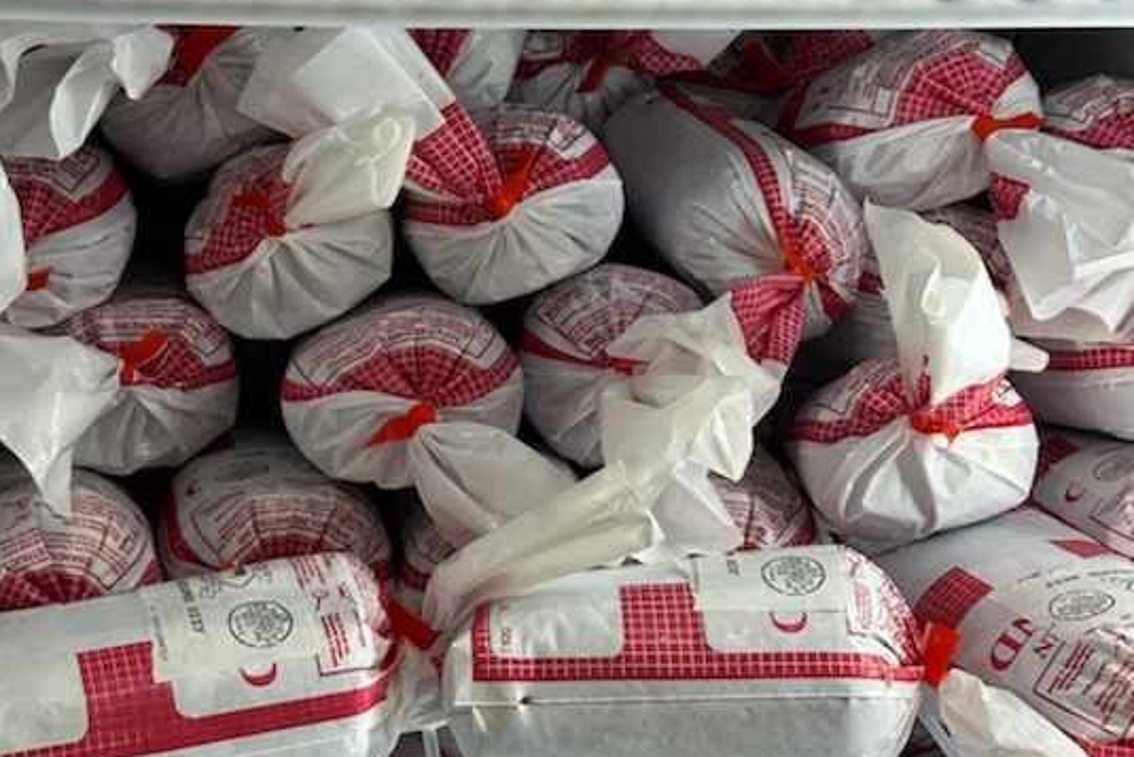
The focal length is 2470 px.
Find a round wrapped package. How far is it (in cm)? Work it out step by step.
Location: (694, 673)
Endpoints: (444, 690), (923, 660)
Size in the image = sqrt((923 - 444)**2 + (690 - 660)**2) = 480 px
Physical size ~ 17.8 cm
Depth = focal length * physical size / size in the image = 2470 * 17.8 / 480 = 91.6 cm
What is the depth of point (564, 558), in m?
0.926
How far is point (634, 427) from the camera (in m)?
0.969
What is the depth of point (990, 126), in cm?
106.7
